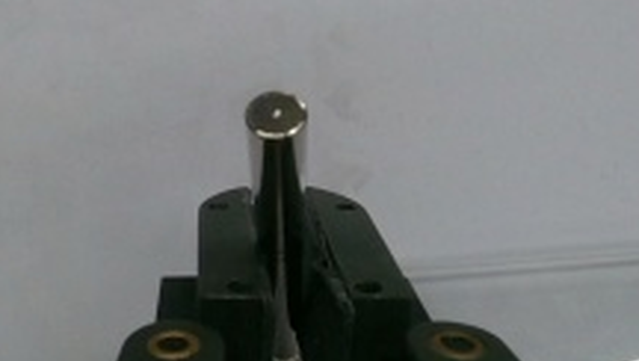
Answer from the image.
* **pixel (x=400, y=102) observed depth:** 158 mm
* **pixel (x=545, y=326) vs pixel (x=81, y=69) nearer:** Pixel (x=545, y=326)
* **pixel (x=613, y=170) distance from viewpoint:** 148 mm
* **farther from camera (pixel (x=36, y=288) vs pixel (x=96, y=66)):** Pixel (x=96, y=66)
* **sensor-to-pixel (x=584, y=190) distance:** 145 mm
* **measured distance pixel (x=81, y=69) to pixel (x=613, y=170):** 128 mm
